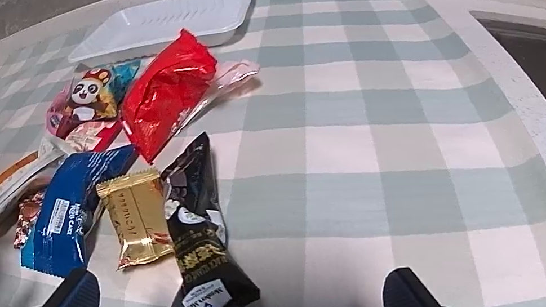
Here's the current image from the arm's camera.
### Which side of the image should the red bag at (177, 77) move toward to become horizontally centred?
right

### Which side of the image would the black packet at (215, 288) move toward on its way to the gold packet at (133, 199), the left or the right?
left

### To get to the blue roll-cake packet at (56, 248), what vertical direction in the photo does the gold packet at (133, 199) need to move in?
down

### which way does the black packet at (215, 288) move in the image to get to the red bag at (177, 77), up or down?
up

